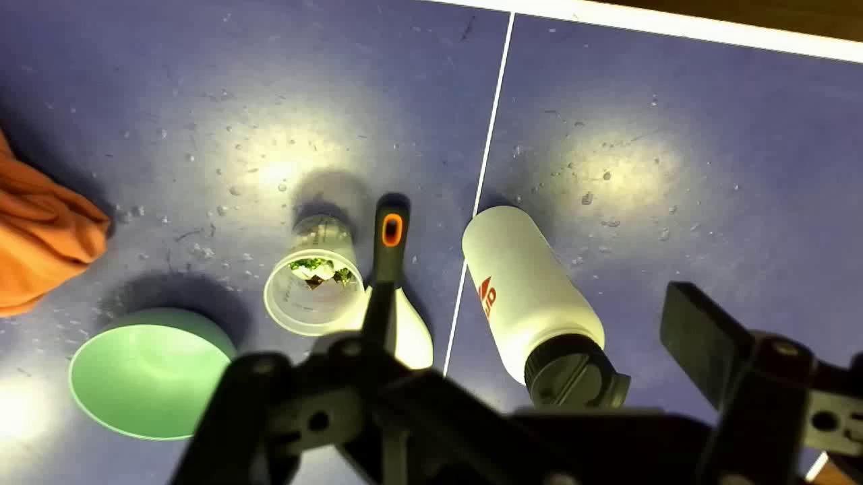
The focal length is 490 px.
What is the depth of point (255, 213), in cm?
53.8
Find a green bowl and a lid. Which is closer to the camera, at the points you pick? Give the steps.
Green bowl: pixel (148, 368), depth: about 60.7 cm
Lid: pixel (574, 381), depth: about 37.3 cm
Depths: 37.3 < 60.7
Answer: lid
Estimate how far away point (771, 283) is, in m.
0.691
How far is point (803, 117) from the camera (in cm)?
57.0
